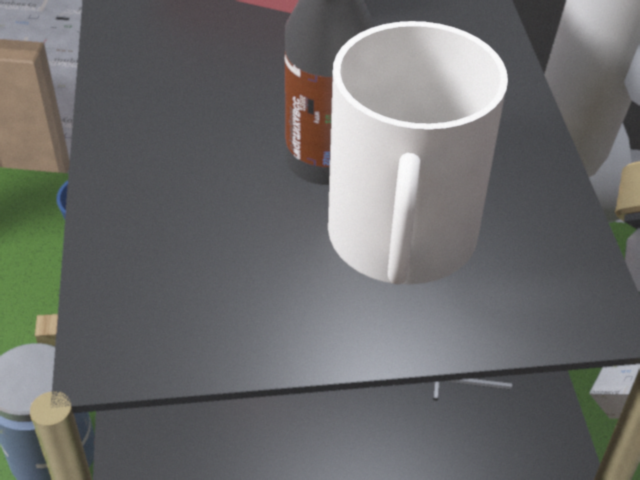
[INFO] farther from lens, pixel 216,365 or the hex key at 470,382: The hex key at 470,382
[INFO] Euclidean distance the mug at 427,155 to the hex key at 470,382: 24 cm
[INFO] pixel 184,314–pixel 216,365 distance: 4 cm
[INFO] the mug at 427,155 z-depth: 49 cm
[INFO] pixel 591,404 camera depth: 101 cm
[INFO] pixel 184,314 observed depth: 55 cm
